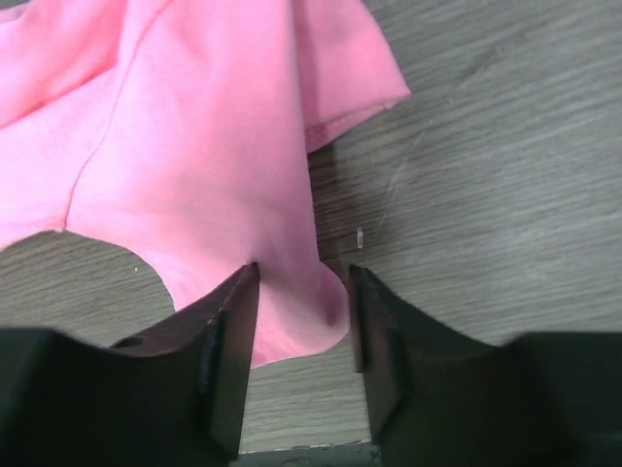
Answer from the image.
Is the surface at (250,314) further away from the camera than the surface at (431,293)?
No.
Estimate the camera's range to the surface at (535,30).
Roughly 13.0 centimeters.
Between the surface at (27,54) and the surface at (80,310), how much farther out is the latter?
The gap is 6.7 centimeters.
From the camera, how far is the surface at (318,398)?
I'd estimate 17.8 centimeters.
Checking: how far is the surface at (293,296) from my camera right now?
I'd estimate 15.1 centimeters.
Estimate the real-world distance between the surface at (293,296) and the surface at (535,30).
I get 12.9 centimeters.
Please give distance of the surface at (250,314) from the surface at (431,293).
Just about 7.4 centimeters.
